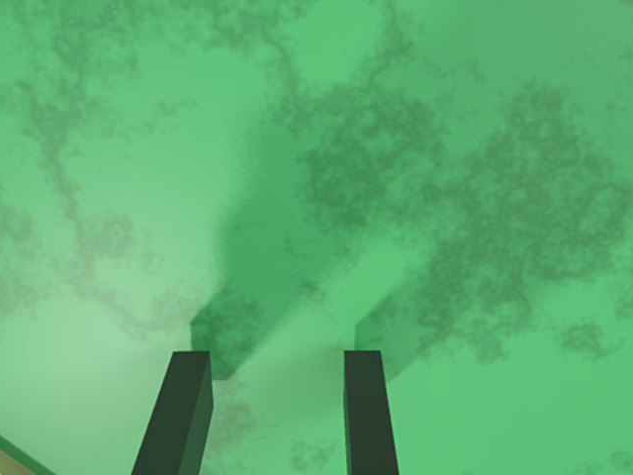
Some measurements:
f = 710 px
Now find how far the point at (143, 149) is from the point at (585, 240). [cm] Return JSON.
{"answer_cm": 10.3}
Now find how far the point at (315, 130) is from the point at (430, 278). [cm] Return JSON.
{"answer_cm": 4.5}
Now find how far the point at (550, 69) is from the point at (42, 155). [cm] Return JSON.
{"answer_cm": 11.3}
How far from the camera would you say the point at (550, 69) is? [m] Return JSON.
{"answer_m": 0.152}
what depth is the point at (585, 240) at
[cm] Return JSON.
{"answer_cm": 16.5}
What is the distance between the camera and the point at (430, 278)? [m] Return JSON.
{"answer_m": 0.170}
